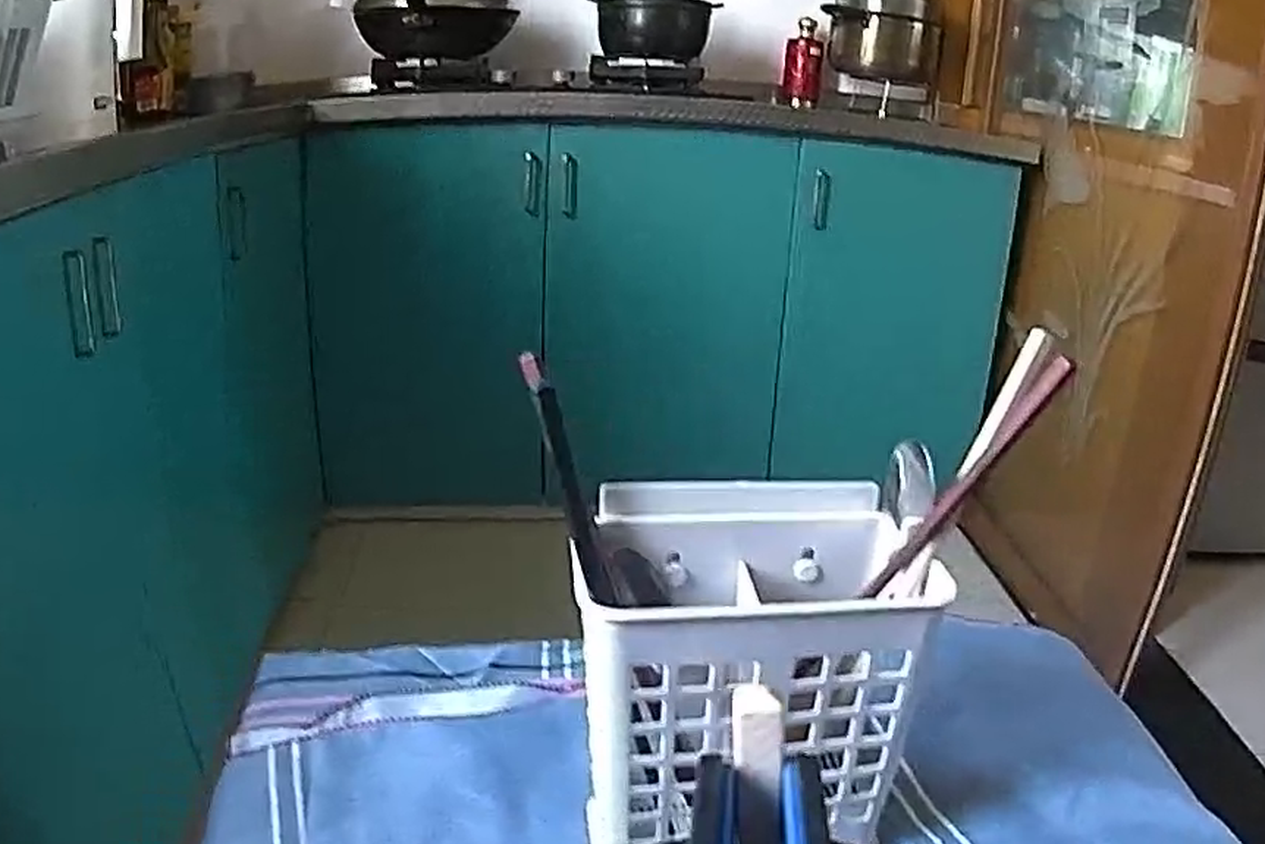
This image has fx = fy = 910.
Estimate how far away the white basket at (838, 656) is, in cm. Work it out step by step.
Real size ≈ 13.1 cm
Edges: (586, 678), (920, 660)
Size in the image = √((920 − 586)² + (678 − 660)²) = 334 px
Depth = focal length × real size / size in the image = 910 × 13.1 / 334 = 35.7 cm
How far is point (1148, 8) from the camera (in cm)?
112.3
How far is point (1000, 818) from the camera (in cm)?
44.5
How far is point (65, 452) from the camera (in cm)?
63.0
